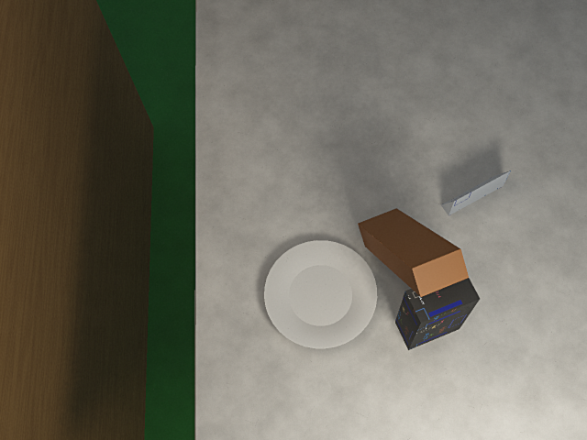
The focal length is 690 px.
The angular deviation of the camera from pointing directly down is 24°.
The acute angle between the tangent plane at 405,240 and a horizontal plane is 50°.
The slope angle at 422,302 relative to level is 0°.
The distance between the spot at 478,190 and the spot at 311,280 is 31.2 cm.
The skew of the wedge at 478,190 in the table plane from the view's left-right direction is 29°.
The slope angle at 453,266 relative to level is 40°.
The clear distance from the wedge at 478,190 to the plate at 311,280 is 16.7 cm.
